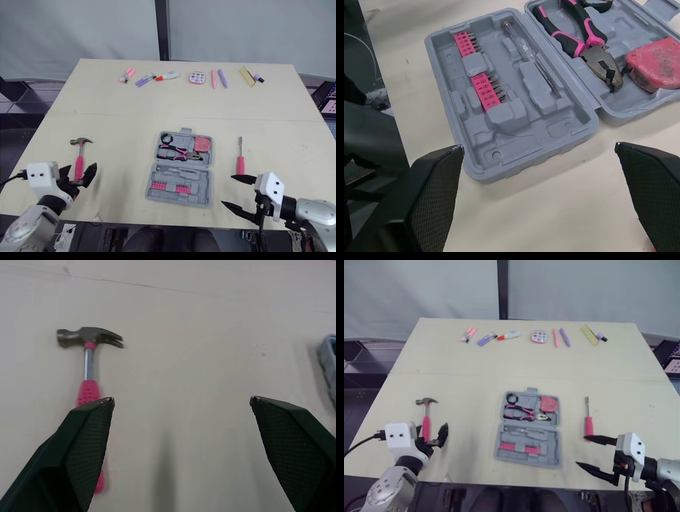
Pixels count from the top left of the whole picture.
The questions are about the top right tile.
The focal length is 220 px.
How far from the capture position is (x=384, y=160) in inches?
14.89

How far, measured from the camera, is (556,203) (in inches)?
6.68

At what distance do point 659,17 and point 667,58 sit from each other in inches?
2.50

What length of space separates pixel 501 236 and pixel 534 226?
0.026m

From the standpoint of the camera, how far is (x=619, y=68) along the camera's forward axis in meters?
0.222

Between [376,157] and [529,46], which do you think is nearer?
[529,46]

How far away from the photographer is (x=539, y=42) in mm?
242

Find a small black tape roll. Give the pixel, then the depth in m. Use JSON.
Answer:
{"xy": [597, 7], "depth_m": 0.272}

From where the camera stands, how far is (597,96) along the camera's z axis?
19.9 cm

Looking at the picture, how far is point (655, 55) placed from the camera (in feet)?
0.693

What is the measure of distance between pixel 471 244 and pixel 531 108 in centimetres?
12.2

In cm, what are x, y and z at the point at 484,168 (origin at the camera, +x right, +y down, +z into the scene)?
(-2.3, 3.5, 18.5)

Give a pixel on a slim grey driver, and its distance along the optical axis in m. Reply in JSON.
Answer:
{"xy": [523, 46], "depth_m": 0.247}

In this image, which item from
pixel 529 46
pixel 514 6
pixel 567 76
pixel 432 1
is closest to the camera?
pixel 567 76

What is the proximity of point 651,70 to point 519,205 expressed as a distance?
16.7 cm

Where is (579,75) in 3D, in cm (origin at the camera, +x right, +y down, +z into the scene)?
(6.4, -4.8, 21.4)

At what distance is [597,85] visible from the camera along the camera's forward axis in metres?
0.207

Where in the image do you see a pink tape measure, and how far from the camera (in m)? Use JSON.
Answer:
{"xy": [663, 62], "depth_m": 0.205}

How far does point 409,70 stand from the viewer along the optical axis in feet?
0.902

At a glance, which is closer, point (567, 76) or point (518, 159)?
point (518, 159)
